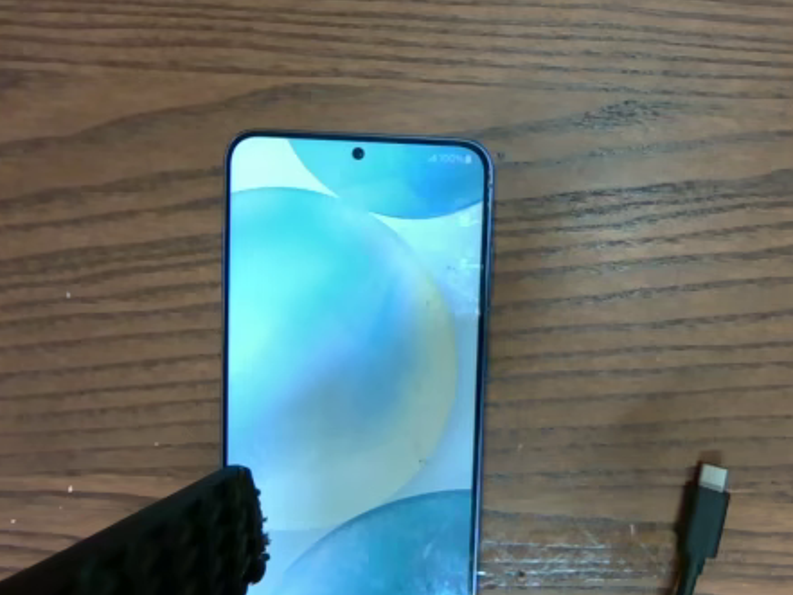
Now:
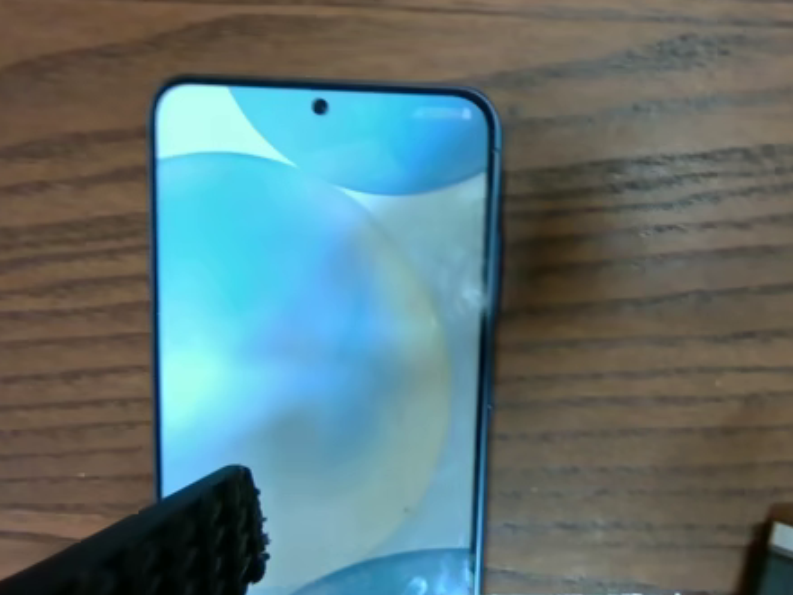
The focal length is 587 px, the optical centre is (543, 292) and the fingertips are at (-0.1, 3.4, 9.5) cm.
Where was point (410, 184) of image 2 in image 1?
[426, 210]
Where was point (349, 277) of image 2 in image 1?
[377, 281]
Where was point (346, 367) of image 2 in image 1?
[373, 350]
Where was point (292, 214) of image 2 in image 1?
[335, 234]
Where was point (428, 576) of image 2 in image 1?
[437, 515]
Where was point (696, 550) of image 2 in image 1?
[645, 490]
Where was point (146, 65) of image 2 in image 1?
[219, 121]
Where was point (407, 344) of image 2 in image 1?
[420, 332]
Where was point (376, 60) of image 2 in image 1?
[397, 118]
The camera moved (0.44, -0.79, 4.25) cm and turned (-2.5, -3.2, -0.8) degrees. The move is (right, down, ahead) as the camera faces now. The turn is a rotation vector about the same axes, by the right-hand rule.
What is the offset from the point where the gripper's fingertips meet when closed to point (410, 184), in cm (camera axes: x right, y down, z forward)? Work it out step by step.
Same point in image 1: (426, 210)
Lens distortion: small
With the camera's turn undone = (426, 210) rotated by (2.5, 3.2, 0.8) degrees = (460, 183)
Shift in x = 460 − 410 = 50 px
Pixels from centre = 460 − 543 = -83 px
Depth = (focal length × move right − pixels from centre × move ahead) / shift = (587 × 0.44 − (-83) × 4.25) / 50 = (258.28 − (-352.75)) / 50 = 611.03 / 50 = 12.2 cm
Right of the camera = (x − centre x) × depth / focal length = (410 − 543) × 12.2 / 587 = -2.8 cm
Down from the camera = (y − centre y) × depth / focal length = (184 − 292) × 12.2 / 587 = -2.2 cm
From the fingertips = (right, down, depth) − fingertips = (-2.8, -2.2, 12.2) − (-0.1, 3.4, 9.5) = (-2.7, -5.6, 2.7) cm
Between the fingers? no
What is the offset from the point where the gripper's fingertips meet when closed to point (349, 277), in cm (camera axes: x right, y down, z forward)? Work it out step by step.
Same point in image 1: (377, 281)
Lens distortion: small
With the camera's turn undone = (377, 281) rotated by (2.5, 3.2, 0.8) degrees = (412, 254)
Shift in x = 412 − 349 = 63 px
Pixels from centre = 412 − 543 = -131 px
Depth = (focal length × move right − pixels from centre × move ahead) / shift = (587 × 0.44 − (-131) × 4.25) / 63 = (258.28 − (-556.75)) / 63 = 815.03 / 63 = 12.9 cm
Right of the camera = (x − centre x) × depth / focal length = (349 − 543) × 12.9 / 587 = -4.3 cm
Down from the camera = (y − centre y) × depth / focal length = (277 − 292) × 12.9 / 587 = -0.3 cm
From the fingertips = (right, down, depth) − fingertips = (-4.3, -0.3, 12.9) − (-0.1, 3.4, 9.5) = (-4.2, -3.7, 3.4) cm
Between the fingers? no
